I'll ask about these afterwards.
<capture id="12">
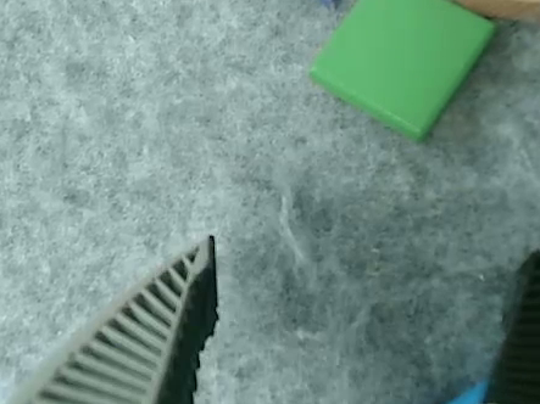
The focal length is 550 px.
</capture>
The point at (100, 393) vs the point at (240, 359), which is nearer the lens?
The point at (100, 393), by the look of it.

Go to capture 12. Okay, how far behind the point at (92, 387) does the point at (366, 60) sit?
It's 0.058 meters farther away.

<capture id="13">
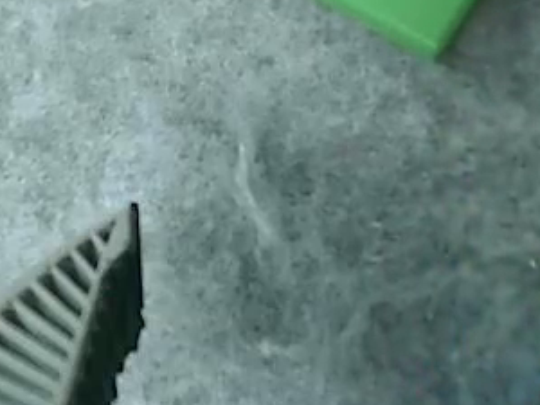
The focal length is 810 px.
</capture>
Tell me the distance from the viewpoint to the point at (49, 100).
Looks like 0.162 meters.

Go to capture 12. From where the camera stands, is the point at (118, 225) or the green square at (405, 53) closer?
The nearer one is the green square at (405, 53).

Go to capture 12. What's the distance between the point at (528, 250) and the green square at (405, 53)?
Around 0.058 meters, point to point.

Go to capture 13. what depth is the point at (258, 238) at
I'd estimate 0.152 meters.

